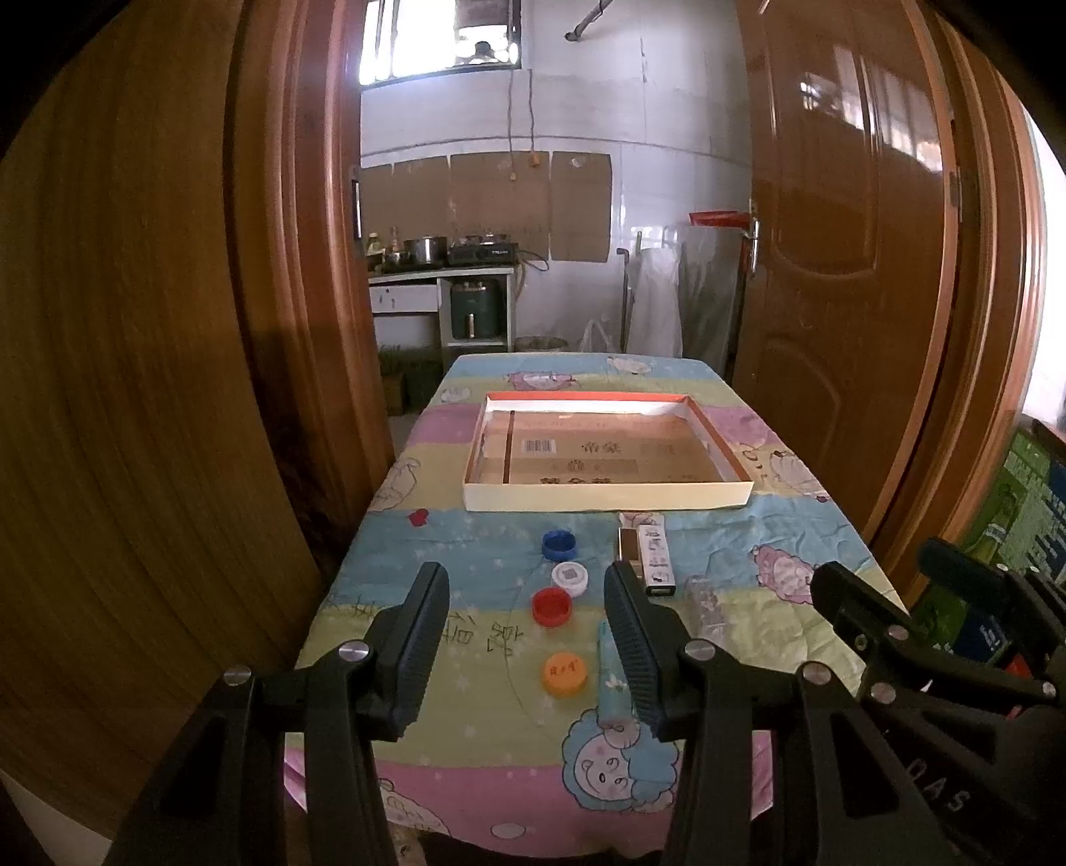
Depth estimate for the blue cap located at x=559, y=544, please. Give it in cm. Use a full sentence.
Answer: In this image, the depth of the blue cap located at x=559, y=544 is roughly 35.1 cm.
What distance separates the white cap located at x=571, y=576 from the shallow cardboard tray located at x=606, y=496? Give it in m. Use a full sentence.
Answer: A string stretched from the white cap located at x=571, y=576 to the shallow cardboard tray located at x=606, y=496 would measure 0.101 m.
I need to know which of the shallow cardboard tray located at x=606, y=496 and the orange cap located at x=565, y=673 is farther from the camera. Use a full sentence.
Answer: Of the two, the shallow cardboard tray located at x=606, y=496 and the orange cap located at x=565, y=673, the farther is the shallow cardboard tray.
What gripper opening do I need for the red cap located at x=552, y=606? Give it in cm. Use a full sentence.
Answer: To fit around the red cap located at x=552, y=606, the fingers should spread 3.1 cm.
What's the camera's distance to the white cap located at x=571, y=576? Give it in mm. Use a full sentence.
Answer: In camera coordinates, the white cap located at x=571, y=576 has a depth of 314 mm.
